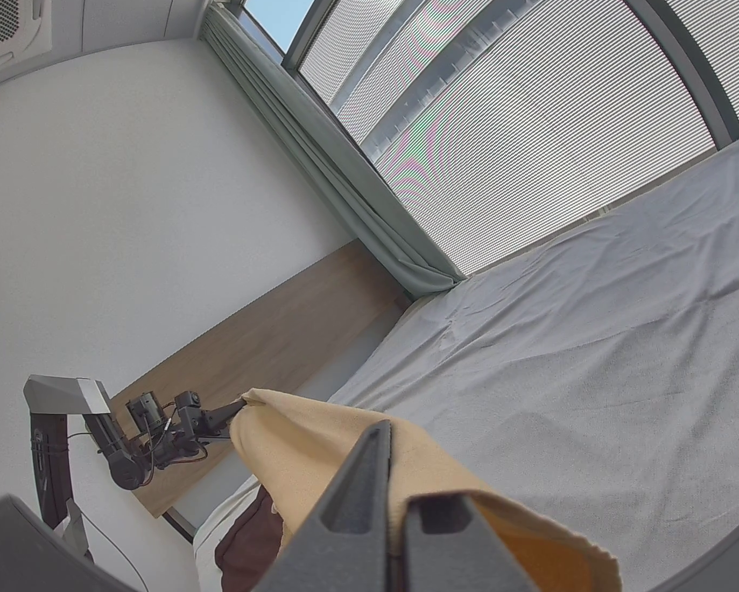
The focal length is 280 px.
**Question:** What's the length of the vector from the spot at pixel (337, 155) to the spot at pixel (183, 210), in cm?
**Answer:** roughly 77 centimeters

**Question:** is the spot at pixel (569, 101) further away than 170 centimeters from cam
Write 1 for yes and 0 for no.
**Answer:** 0

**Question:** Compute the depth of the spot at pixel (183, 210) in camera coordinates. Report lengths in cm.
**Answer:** Maybe 109 centimeters.

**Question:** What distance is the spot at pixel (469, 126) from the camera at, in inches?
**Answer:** It's 39 inches away.

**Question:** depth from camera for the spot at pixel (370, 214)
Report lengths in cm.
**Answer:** The spot at pixel (370, 214) sits about 134 centimeters away.

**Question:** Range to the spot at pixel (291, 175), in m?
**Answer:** It's roughly 1.50 meters from the lens.

